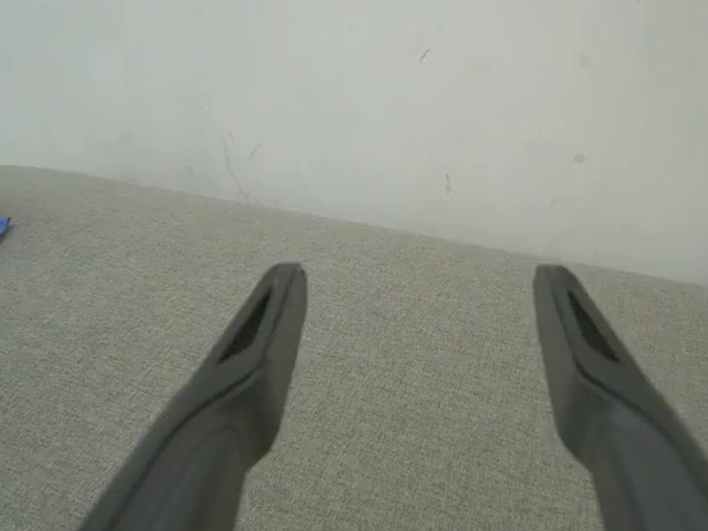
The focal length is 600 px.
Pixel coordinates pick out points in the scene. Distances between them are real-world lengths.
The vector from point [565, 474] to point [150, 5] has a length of 23.8 in.
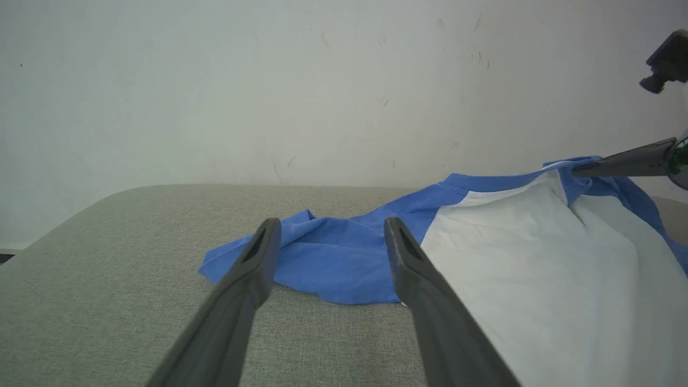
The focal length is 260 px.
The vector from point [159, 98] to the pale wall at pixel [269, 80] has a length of 9.2 in.
